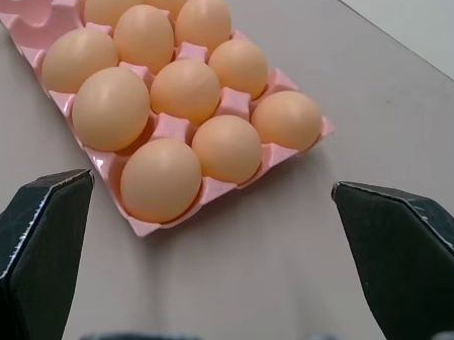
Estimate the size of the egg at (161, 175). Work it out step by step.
Physical size ≈ 4.1 cm
Edge pixels: (161, 139), (161, 222)
Size in the image = 222 - 139 = 83 px
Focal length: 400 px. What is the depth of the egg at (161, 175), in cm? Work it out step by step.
Distance = focal length · physical size / size in the image = 400 · 4.1 / 83 = 19.8 cm
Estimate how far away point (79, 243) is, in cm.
9.2
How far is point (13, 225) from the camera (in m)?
0.07
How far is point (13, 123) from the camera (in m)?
0.25
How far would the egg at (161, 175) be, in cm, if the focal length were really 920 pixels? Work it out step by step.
Distance = focal length · physical size / size in the image = 920 · 4.1 / 83 = 45.4 cm
